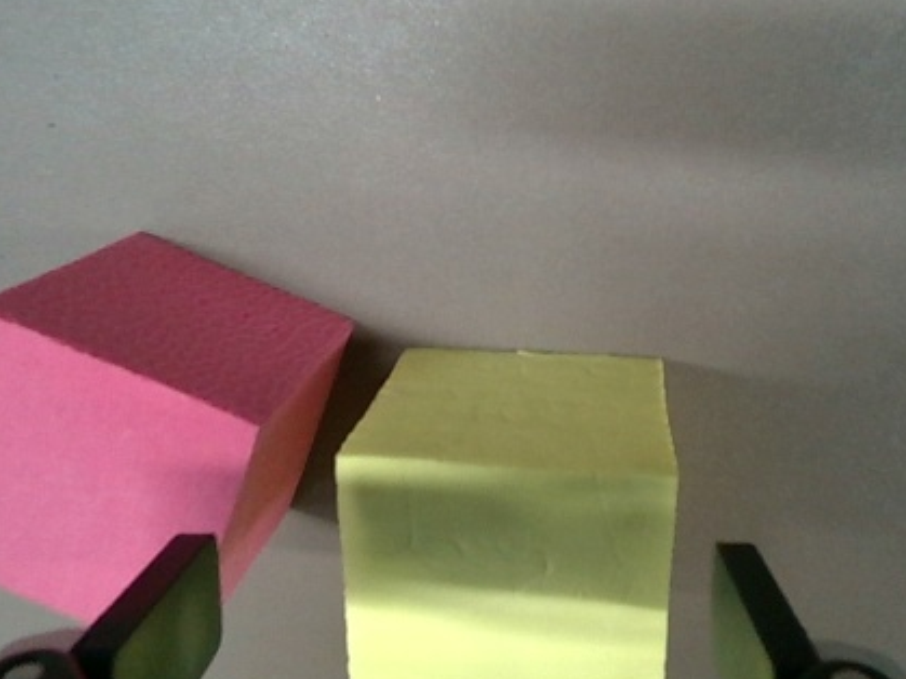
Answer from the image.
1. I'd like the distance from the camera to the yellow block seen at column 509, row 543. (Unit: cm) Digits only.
16
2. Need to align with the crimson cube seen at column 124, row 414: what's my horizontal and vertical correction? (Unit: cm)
6 left; 4 up
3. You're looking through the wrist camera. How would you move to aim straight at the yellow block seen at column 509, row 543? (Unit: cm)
1 right; 1 up
